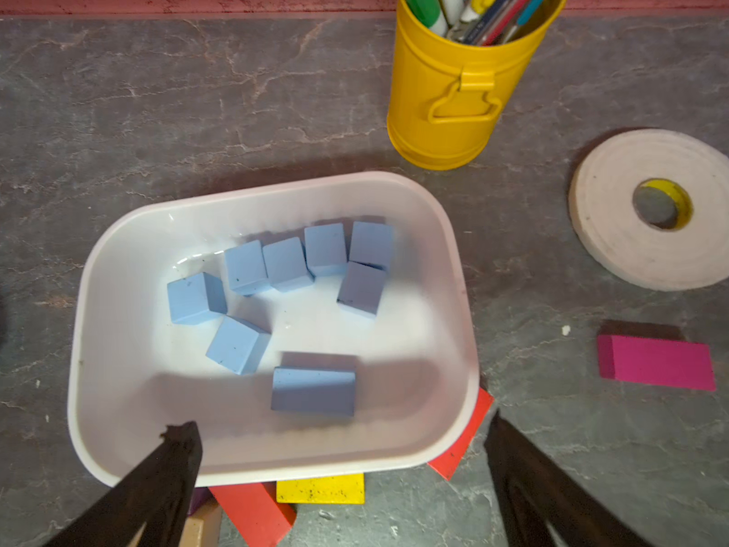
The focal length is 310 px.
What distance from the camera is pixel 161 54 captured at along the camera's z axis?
30.9cm

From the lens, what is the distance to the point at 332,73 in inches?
11.74

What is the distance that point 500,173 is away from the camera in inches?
10.69

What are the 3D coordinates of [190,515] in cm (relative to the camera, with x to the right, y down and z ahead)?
(-11.3, 14.6, 19.2)

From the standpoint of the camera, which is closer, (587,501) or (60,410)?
(587,501)

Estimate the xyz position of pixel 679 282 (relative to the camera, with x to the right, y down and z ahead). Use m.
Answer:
(0.225, 0.006, 0.241)

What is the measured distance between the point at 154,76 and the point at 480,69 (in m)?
0.326

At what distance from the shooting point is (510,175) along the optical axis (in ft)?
0.889

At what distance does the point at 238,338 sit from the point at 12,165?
0.316 m

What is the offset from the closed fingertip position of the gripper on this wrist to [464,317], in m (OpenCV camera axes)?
(0.063, -0.026, 0.085)

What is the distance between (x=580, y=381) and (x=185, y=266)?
0.317 metres

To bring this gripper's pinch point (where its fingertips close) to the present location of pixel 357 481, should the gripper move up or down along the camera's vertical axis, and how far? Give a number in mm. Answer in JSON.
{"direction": "down", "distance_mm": 81}

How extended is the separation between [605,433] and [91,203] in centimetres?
46.0

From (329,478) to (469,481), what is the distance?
0.097 metres

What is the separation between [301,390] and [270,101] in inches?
9.90

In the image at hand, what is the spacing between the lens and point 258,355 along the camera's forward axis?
0.742ft

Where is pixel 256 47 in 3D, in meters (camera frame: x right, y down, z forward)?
(-0.113, -0.220, 0.308)

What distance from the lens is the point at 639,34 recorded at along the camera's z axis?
299mm

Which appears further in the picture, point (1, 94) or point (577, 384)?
point (1, 94)

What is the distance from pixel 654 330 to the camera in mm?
242

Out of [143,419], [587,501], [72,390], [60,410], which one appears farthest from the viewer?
[60,410]

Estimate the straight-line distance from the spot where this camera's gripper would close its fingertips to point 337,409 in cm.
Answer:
12.7

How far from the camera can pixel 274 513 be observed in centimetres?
20.4

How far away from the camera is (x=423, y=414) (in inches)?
8.23

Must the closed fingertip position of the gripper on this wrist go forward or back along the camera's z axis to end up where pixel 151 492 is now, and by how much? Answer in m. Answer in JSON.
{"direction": "back", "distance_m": 0.027}

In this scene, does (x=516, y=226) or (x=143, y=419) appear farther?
(x=516, y=226)

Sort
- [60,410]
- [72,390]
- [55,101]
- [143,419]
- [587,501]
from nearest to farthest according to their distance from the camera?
[587,501] → [72,390] → [143,419] → [60,410] → [55,101]
